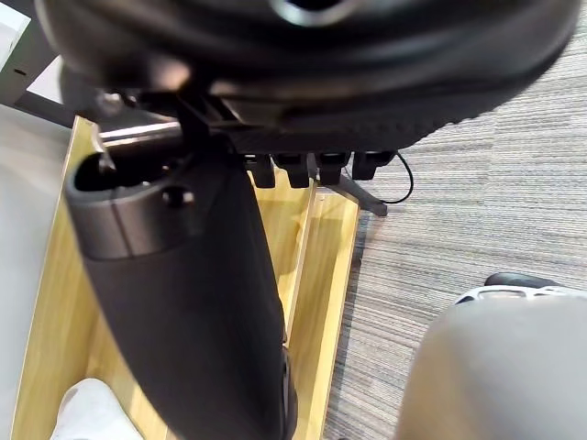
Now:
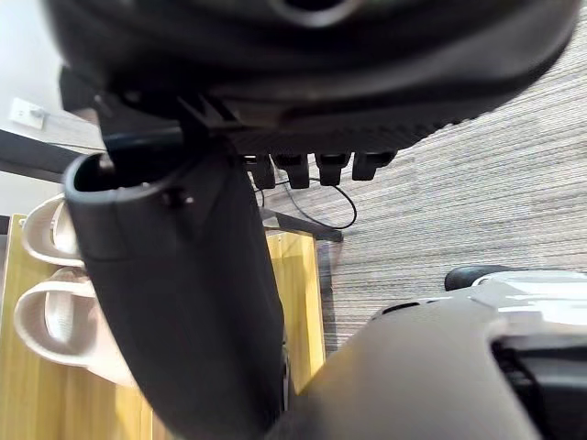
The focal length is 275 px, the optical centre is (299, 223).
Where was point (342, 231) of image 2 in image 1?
[388, 206]
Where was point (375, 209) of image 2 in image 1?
[431, 191]
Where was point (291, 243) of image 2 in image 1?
[333, 205]
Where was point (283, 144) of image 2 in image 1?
on the gripper
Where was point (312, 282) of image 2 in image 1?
[345, 249]
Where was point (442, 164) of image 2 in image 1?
[522, 159]
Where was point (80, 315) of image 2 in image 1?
hidden
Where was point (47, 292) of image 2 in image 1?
hidden
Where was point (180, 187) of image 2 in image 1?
on the gripper
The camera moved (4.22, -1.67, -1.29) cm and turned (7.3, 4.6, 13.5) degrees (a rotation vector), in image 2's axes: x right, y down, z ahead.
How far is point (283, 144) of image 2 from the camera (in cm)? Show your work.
Match in image 1: it moves with the camera, so can't triangulate
Estimated depth ~ 6.3 cm
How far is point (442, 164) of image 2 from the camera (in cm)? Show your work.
Match in image 1: (522, 159)
Lens distortion: small
Without the rotation = (522, 159) rotated by (-7.3, -4.6, -13.5) degrees = (467, 154)
Disparity in x = 467 - 442 = 25 px
Pixels from centre = 467 - 299 = 168 px
Depth = (focal length * move right - pixels from centre * move ahead) / disparity = (275 * 4.22 - 168 * (-1.29)) / 25 = (1160.5 - (-216.72)) / 25 = 1377.22 / 25 = 55.1 cm
